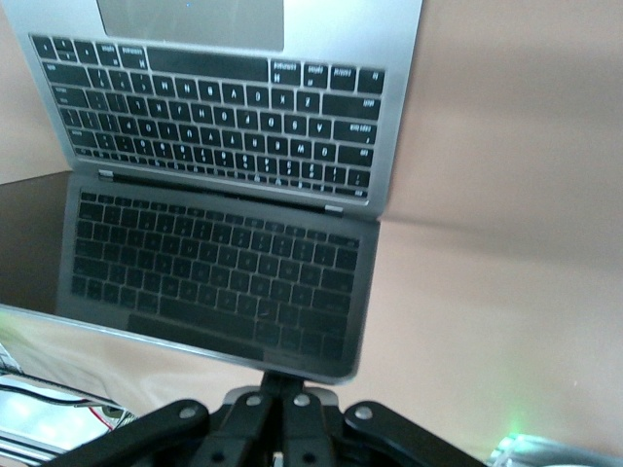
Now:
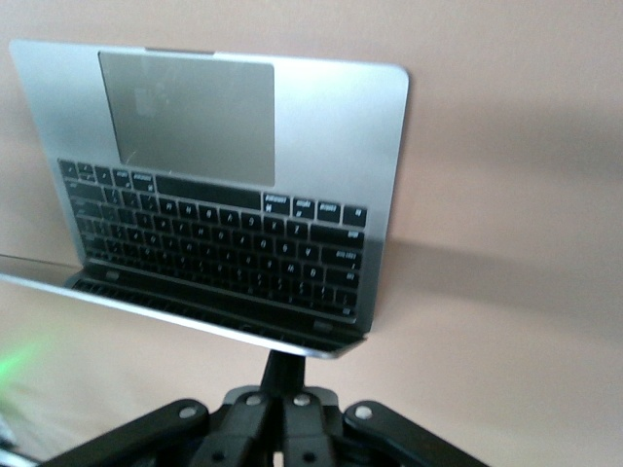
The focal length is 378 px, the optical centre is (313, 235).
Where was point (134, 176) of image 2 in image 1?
[122, 50]
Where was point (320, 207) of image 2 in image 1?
[334, 73]
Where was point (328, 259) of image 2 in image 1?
[341, 134]
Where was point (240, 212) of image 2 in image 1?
[245, 86]
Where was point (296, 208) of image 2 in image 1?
[307, 76]
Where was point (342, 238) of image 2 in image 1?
[356, 109]
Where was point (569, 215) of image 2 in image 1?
[600, 64]
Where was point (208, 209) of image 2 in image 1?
[209, 85]
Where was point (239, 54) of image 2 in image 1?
out of view
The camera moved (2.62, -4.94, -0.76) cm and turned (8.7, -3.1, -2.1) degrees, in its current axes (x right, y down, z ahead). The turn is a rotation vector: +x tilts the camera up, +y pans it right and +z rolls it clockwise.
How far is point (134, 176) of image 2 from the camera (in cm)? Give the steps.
Match in image 1: (122, 50)
Lens distortion: small
With the camera's turn undone = (122, 50) rotated by (-8.7, 3.1, 2.1) degrees = (163, 114)
Disparity in y = 114 - 176 = -62 px
Pixels from centre = 114 - 235 = -121 px
Depth = (focal length · move down - pixels from centre · move ahead) / disparity = (378 · (-4.94) - (-121) · (-0.76)) / (-62) = (-1867.32 - 91.96) / (-62) = -1959.28 / (-62) = 31.6 cm
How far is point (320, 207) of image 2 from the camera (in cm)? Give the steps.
Match in image 1: (334, 73)
Lens distortion: small
With the camera's turn undone = (334, 73) rotated by (-8.7, 3.1, 2.1) degrees = (358, 138)
Disparity in y = 138 - 207 = -69 px
Pixels from centre = 138 - 235 = -97 px
Depth = (focal length · move down - pixels from centre · move ahead) / disparity = (378 · (-4.94) - (-97) · (-0.76)) / (-69) = (-1867.32 - 73.72) / (-69) = -1941.04 / (-69) = 28.1 cm
